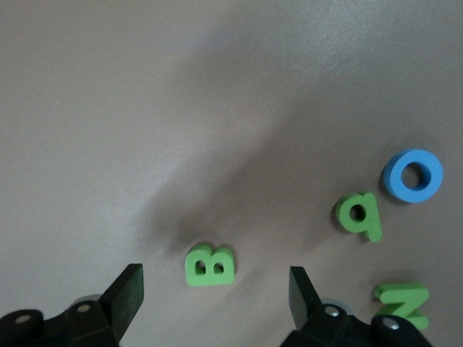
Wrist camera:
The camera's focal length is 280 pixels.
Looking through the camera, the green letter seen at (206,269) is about 18.1 cm away.
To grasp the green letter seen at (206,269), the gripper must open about 3.1 cm.
